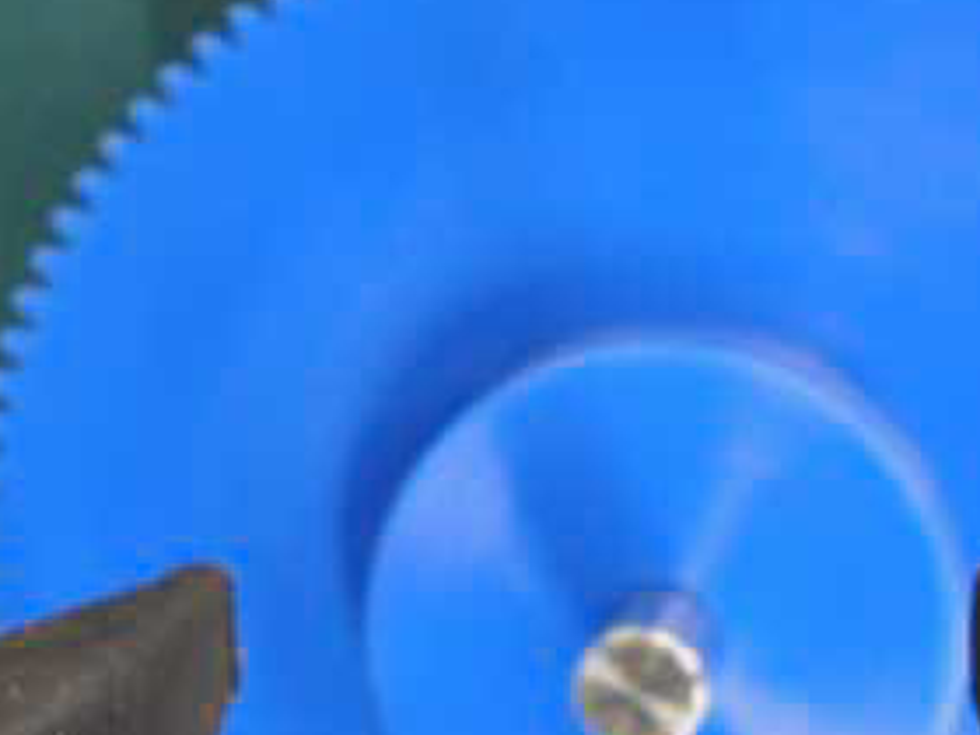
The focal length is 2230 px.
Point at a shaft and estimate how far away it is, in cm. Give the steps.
Pixel: (635, 687)
Edges: (575, 675), (705, 675)
Size in the image = 705 - 575 = 130 px
Physical size ~ 1.2 cm
Distance = focal length * physical size / size in the image = 2230 * 1.2 / 130 = 20.6 cm
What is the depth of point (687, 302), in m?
0.212
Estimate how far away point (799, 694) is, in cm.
21.3
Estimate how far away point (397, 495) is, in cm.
21.9
